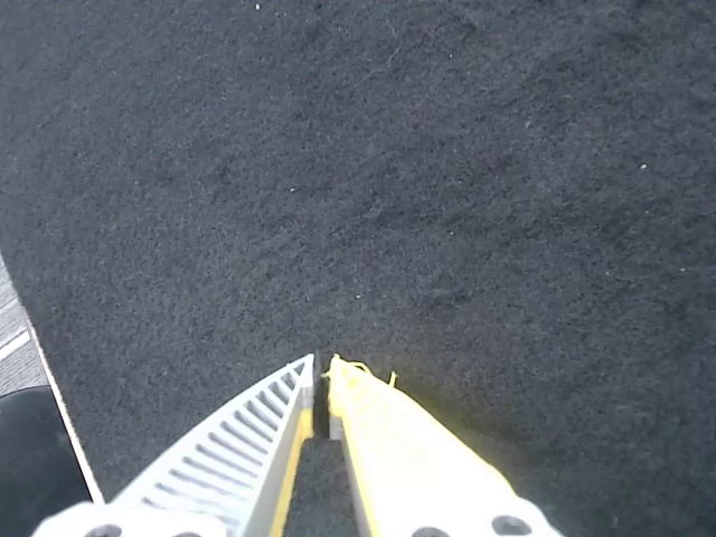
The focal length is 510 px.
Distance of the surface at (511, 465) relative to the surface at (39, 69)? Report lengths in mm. As the crow flies, the surface at (39, 69) to the surface at (511, 465) is 287 millimeters.
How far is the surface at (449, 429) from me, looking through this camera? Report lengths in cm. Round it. From the lens, the surface at (449, 429) is about 18 centimeters away.
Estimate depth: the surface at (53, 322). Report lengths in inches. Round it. Looking through the camera, the surface at (53, 322) is about 9 inches away.
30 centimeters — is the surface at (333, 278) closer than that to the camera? Yes.
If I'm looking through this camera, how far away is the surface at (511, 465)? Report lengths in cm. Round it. Relative to the camera, the surface at (511, 465) sits at a depth of 17 centimeters.
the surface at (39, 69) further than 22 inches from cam No.
